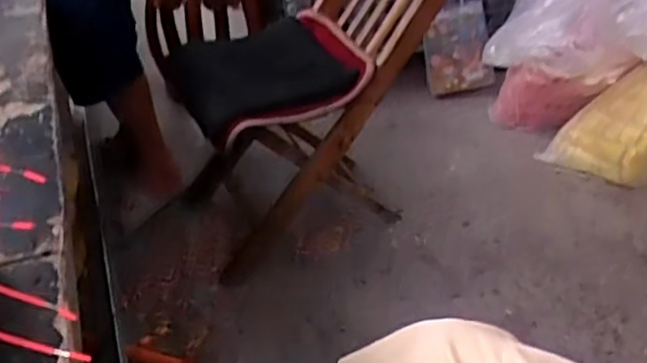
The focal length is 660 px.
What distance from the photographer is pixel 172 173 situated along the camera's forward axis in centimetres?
145.5

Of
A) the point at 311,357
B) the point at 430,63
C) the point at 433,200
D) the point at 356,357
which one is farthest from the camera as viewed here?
the point at 430,63

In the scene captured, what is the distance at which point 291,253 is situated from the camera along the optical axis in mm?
1327

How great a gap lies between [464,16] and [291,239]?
0.815 m

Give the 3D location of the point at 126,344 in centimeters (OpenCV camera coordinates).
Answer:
(-36.5, 30.3, 122.6)

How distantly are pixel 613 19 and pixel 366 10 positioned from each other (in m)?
0.568

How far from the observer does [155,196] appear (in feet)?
4.747

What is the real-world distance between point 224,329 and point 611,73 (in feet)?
3.389

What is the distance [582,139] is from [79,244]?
1.112 m

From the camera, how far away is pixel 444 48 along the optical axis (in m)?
1.755

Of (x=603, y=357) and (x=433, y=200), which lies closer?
(x=603, y=357)

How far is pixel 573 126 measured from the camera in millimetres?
1551

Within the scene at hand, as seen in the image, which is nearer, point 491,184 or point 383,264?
point 383,264

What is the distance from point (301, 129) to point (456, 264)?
16.55 inches

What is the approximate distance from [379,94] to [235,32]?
0.767 m

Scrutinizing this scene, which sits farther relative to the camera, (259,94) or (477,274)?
(477,274)

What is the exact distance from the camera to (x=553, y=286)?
127.9 centimetres

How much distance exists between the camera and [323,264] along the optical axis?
1.313m

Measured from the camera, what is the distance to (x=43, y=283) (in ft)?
1.824

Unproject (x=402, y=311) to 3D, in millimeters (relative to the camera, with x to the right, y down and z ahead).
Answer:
(149, 247, 1241)

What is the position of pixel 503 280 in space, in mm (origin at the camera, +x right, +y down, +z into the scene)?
(354, 194, 1290)

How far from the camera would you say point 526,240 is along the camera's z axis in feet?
4.573

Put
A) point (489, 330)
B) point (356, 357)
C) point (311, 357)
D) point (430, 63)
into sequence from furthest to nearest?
1. point (430, 63)
2. point (311, 357)
3. point (356, 357)
4. point (489, 330)
